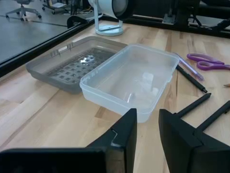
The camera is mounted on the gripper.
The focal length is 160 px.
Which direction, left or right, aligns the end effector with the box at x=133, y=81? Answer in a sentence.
Pretty sure it's left.
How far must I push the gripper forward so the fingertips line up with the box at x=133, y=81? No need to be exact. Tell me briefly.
Still 227mm.
